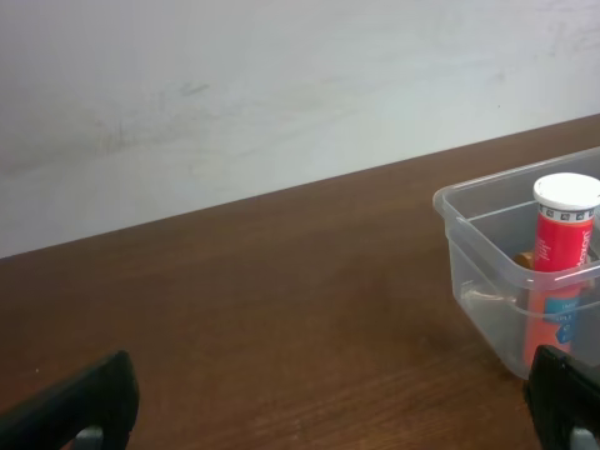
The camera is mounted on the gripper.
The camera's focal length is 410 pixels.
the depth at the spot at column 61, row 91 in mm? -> It's 544 mm away.
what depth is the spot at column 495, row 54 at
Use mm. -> 585 mm or so.
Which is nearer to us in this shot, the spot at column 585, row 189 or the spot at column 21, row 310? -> The spot at column 585, row 189 is the nearer one.
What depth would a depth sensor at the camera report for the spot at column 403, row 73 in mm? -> Maybe 582 mm.
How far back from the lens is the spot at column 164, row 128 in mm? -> Approximately 577 mm.
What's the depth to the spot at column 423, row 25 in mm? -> Close to 556 mm.
